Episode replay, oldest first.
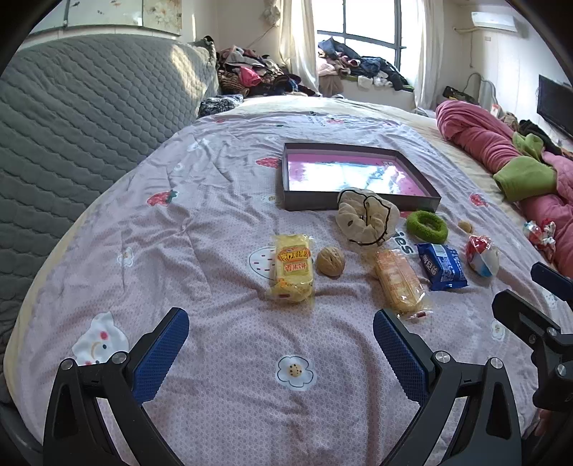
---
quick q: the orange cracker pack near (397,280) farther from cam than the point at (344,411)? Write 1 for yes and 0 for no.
1

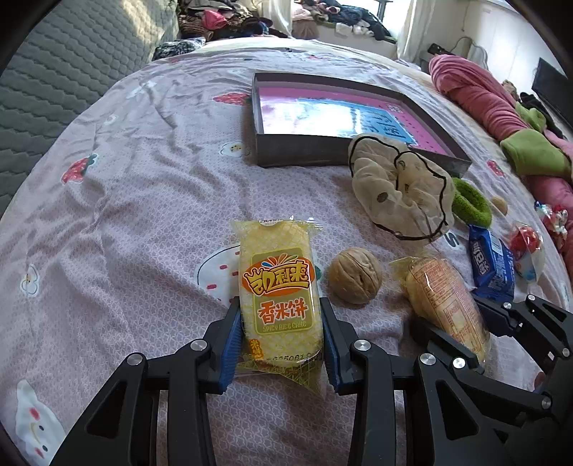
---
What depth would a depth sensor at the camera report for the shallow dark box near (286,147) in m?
0.192

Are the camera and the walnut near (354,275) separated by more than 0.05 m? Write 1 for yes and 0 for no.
1

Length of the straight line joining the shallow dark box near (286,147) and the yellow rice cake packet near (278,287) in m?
0.140

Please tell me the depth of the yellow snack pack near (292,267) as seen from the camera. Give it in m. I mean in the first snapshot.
0.232

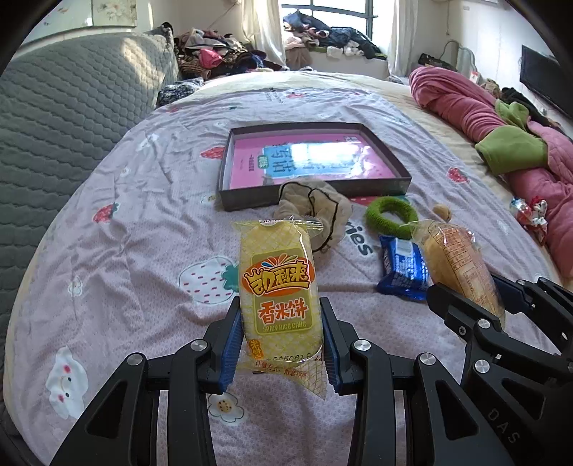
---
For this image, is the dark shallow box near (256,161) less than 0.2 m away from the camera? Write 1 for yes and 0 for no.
0

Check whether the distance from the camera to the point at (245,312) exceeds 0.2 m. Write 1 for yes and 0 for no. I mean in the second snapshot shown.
0

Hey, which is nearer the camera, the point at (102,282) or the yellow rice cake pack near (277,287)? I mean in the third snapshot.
yellow rice cake pack near (277,287)

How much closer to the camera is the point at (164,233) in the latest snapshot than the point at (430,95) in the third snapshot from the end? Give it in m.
1.707

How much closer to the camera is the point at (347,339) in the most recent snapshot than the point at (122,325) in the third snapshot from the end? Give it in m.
0.108

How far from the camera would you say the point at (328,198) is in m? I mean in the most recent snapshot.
0.241

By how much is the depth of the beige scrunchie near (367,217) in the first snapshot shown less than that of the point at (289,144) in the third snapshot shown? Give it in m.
0.128

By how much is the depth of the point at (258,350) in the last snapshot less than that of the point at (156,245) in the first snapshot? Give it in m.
0.189

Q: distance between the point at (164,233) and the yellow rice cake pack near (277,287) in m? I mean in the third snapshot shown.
0.233

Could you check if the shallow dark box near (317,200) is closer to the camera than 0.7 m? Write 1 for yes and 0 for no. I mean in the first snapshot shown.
1

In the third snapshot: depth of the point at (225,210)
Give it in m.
0.308

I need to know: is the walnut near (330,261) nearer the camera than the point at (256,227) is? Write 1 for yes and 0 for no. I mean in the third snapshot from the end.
1

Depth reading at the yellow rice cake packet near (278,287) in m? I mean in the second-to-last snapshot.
0.106

